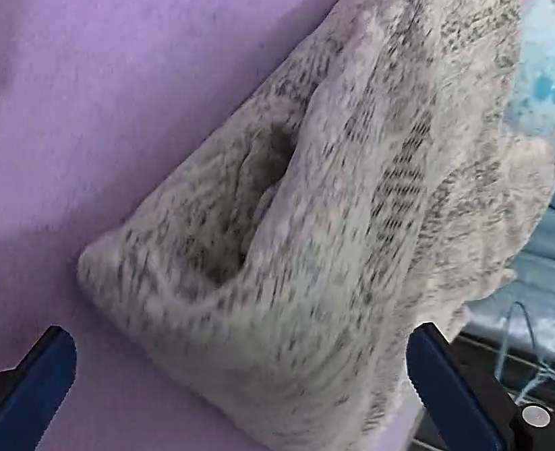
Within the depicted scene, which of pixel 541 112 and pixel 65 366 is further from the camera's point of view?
pixel 541 112

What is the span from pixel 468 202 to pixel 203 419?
25.3 centimetres

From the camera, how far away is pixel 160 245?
0.120 metres

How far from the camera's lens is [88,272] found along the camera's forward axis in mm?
109

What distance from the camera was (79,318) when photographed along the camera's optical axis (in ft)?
0.410

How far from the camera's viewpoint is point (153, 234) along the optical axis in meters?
0.119

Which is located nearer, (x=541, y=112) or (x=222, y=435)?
(x=222, y=435)

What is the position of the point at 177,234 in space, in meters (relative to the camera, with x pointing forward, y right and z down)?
(0.126, -0.031, 0.003)

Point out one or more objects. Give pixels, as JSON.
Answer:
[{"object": "grey-and-white knitted sweater", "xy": [346, 186]}]

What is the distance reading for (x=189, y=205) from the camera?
13.0cm

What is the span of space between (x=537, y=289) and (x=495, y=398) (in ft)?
4.563

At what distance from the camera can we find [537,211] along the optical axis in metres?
0.344

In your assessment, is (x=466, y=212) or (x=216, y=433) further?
(x=466, y=212)

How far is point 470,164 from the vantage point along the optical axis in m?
0.300

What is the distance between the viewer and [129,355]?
14.7 cm

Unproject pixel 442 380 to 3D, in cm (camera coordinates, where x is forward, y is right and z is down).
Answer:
(9.2, 4.1, 3.8)

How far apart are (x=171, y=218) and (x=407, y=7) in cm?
14.4

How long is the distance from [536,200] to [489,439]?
13.83 inches
